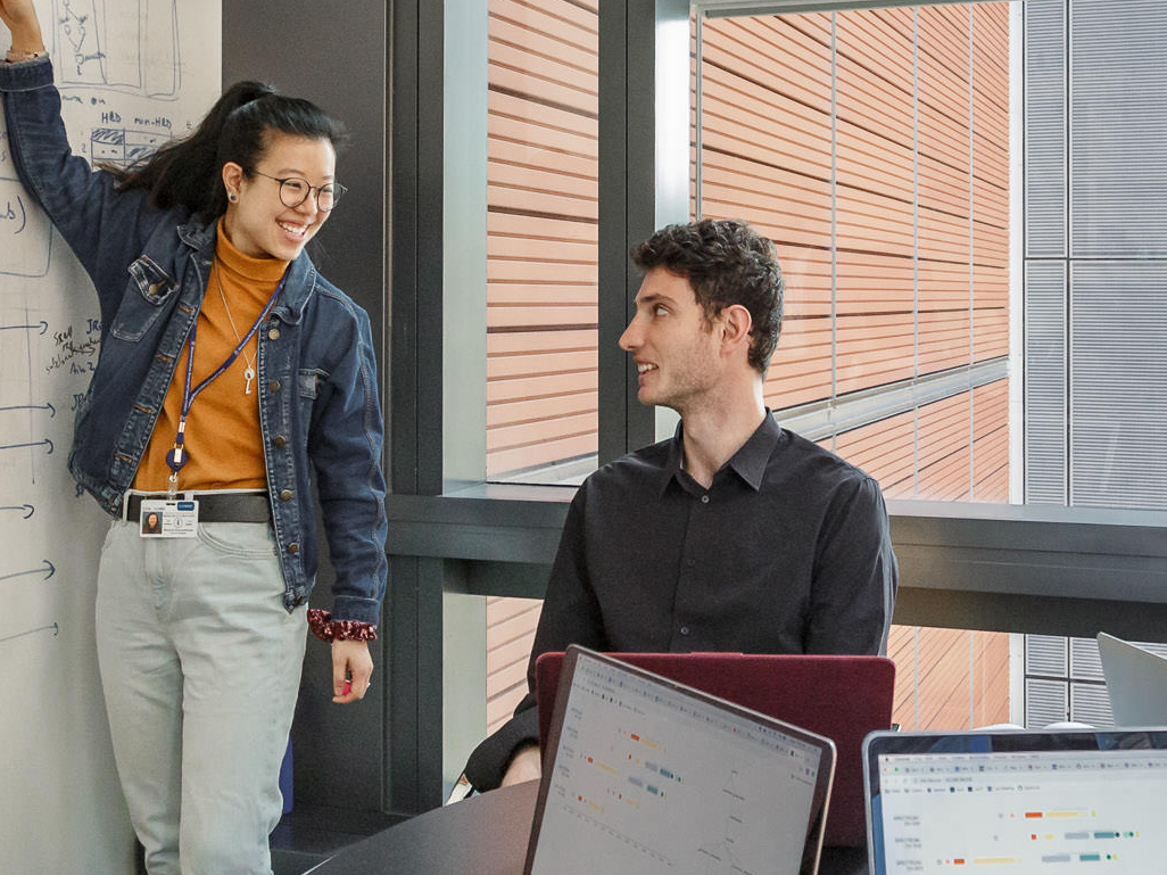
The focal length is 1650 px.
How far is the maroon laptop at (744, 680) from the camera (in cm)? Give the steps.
Endpoints: (535, 702), (894, 712)
True size ≈ 39.1 cm
Size in the image = √((894 - 535)² + (712 - 702)²) = 359 px
Depth = focal length × true size / size in the image = 1650 × 39.1 / 359 = 179.7 cm
